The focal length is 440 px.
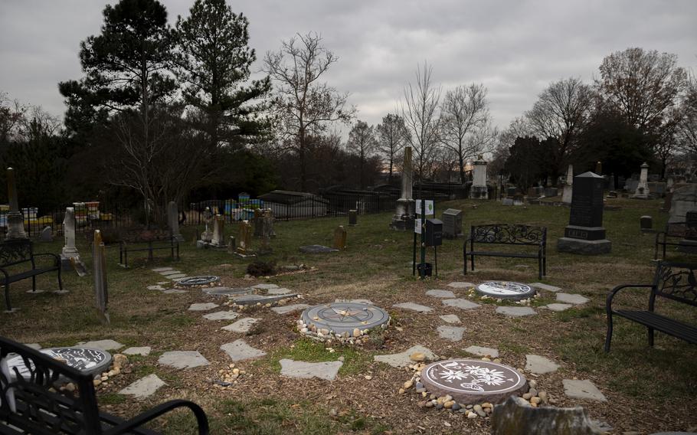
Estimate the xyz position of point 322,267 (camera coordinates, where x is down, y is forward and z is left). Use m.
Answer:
(1.10, 9.57, 0.56)

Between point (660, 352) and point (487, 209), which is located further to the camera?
point (487, 209)

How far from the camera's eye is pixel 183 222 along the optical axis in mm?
18766

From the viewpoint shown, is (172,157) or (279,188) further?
(279,188)

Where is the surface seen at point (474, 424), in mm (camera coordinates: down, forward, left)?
(1482, 3115, -901)

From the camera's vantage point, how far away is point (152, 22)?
20969 millimetres

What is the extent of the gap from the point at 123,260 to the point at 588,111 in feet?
129

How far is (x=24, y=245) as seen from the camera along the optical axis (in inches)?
290

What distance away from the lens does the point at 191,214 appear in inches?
879

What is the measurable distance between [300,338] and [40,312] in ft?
13.5

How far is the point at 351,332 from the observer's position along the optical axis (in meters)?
4.80

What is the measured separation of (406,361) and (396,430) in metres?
1.19

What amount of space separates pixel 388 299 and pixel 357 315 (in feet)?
4.30

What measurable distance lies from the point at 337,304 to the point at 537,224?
1220 centimetres

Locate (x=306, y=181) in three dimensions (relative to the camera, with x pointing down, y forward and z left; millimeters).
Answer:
(-2384, 29156, 2794)

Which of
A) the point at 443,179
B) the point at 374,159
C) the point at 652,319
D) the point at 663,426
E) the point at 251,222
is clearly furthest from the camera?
the point at 443,179

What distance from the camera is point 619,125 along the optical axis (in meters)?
35.6

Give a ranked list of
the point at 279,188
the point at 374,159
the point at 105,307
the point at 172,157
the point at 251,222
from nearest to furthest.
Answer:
the point at 105,307, the point at 172,157, the point at 251,222, the point at 279,188, the point at 374,159

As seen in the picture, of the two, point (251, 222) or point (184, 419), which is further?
point (251, 222)

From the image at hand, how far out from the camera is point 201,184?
18891 millimetres

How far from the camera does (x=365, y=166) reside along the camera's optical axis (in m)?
40.3

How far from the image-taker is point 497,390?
3.43 metres

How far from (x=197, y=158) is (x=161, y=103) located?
117 inches
